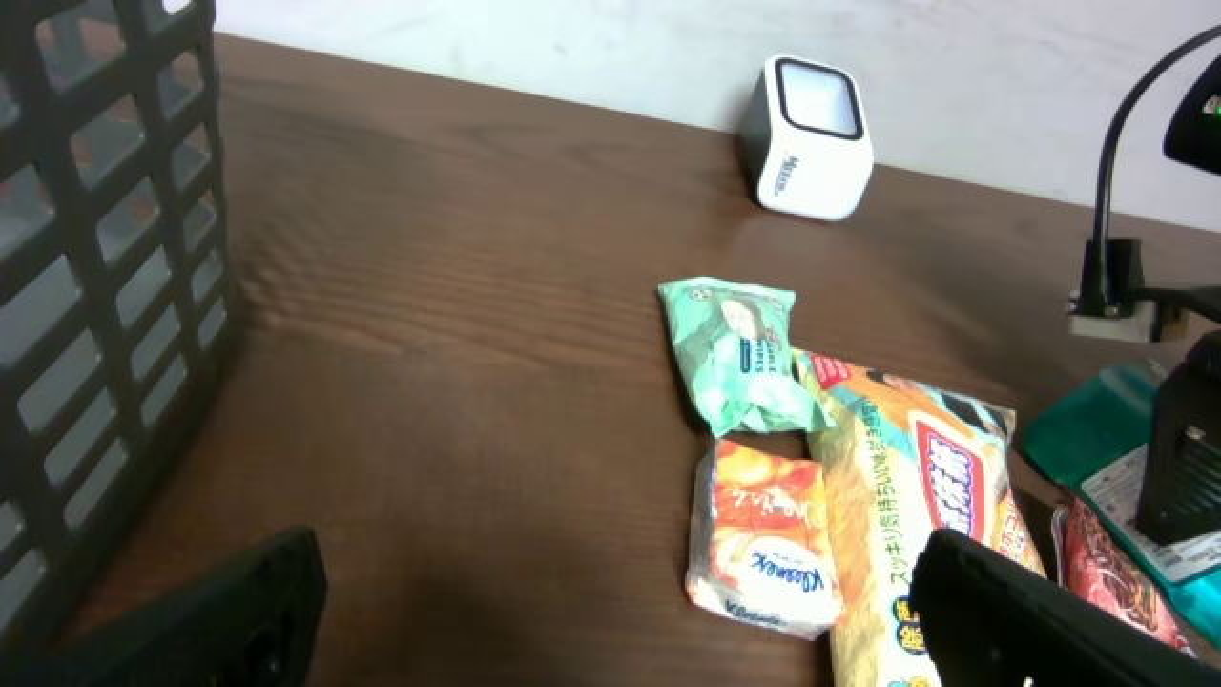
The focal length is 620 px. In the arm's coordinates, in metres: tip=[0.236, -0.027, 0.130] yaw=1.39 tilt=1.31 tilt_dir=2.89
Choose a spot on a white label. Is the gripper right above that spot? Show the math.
White label: at (1179, 560)
Spot straight below the gripper: below the picture
Gap right in the picture ≈ 0.294 m
Gap up in the picture ≈ 0.097 m
Picture right, in the arm's axes = (cos(yaw), sin(yaw)) = (cos(1.39), sin(1.39)) = (0.180, 0.984)
Picture up, in the arm's axes = (-sin(yaw), cos(yaw)) = (-0.984, 0.180)
Move = gap right · picture right + gap up · picture up = 0.294 · (0.180, 0.984) + 0.097 · (-0.984, 0.180) = (-0.043, 0.307) m
Goal = tip + move = (0.236, -0.027) + (-0.043, 0.307) = (0.193, 0.280) m
Distance to move = √((-0.043)² + 0.307²) = 0.310 m
Lined up (within 0.02 m)? 0.310 ≥ 0.02, so no
